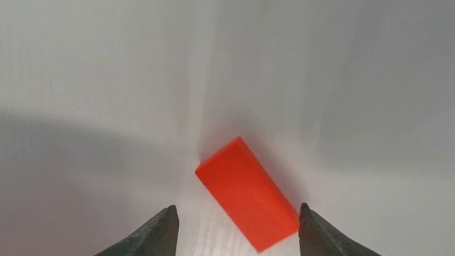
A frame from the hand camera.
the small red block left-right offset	3mm left
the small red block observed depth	165mm
